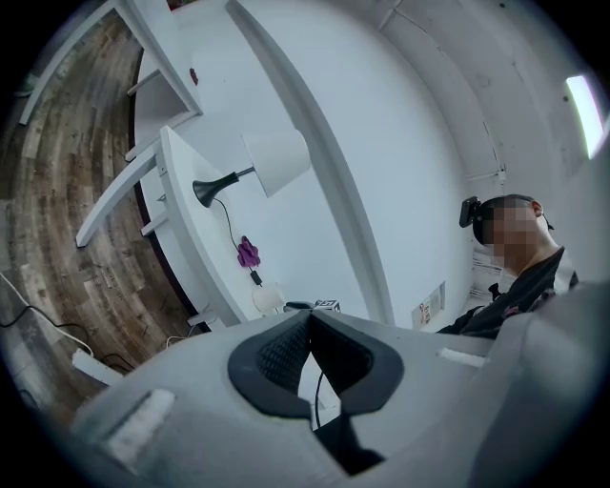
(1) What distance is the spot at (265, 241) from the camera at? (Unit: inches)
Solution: about 35.0 inches
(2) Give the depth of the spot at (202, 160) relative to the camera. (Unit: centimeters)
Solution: about 47.8 centimeters
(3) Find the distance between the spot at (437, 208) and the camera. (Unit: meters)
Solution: about 1.022 meters
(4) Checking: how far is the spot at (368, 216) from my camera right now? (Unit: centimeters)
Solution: about 86.4 centimeters
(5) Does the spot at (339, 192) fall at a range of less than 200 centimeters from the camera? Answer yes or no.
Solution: yes
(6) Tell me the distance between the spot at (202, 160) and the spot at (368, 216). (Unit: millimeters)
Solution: about 926 millimeters
